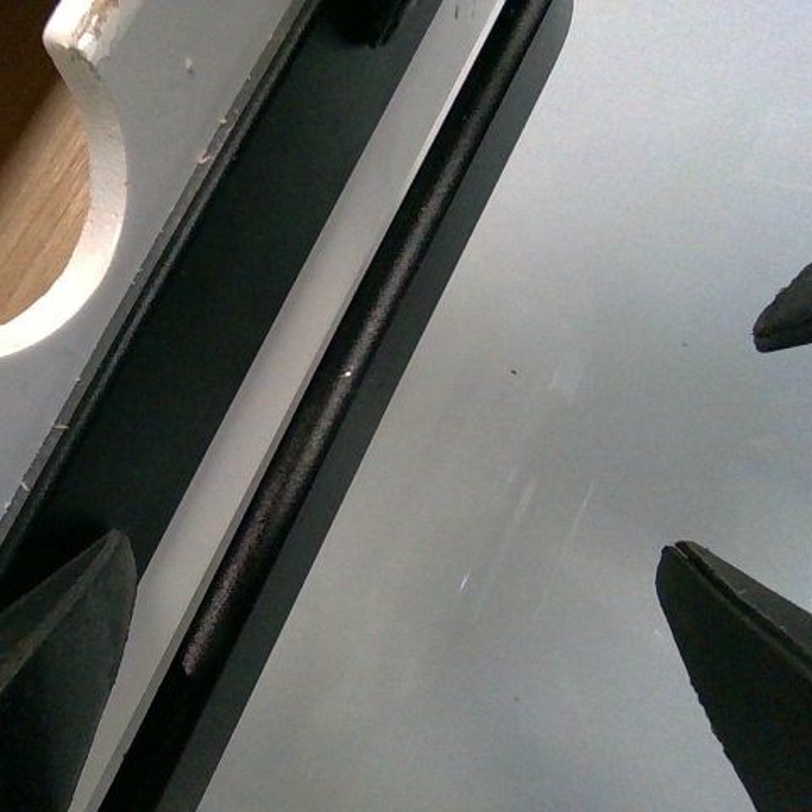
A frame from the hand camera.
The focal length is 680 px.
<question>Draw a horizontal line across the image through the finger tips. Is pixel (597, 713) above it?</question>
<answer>No.</answer>
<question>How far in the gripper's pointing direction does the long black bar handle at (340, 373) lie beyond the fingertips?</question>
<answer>1.3 cm.</answer>
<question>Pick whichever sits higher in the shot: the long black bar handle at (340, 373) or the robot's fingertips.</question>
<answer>The long black bar handle at (340, 373).</answer>
